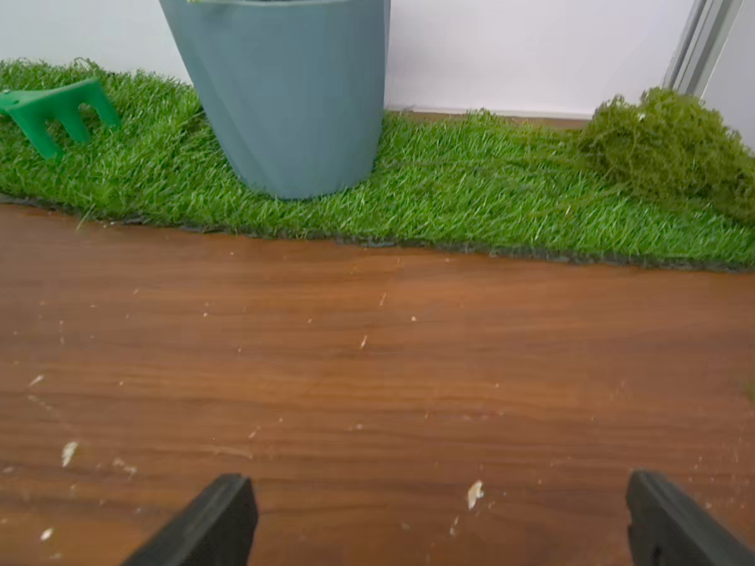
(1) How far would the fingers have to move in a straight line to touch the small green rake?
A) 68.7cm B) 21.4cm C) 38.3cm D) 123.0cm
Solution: C) 38.3cm
